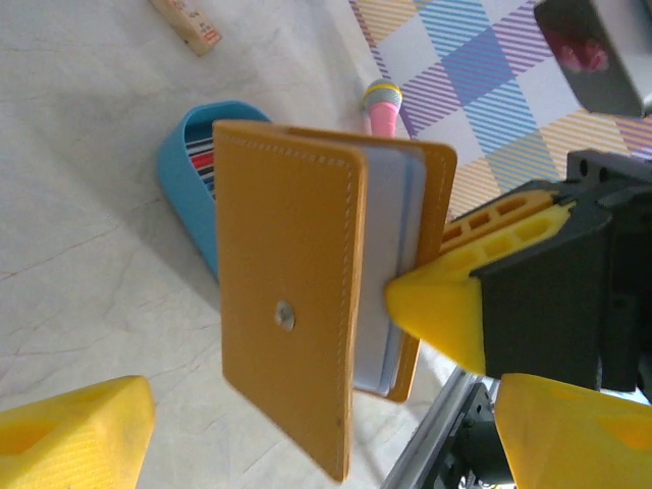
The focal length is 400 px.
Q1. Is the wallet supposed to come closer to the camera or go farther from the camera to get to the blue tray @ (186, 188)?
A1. farther

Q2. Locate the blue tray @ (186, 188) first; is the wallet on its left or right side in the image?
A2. right

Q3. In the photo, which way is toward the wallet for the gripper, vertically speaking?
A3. up

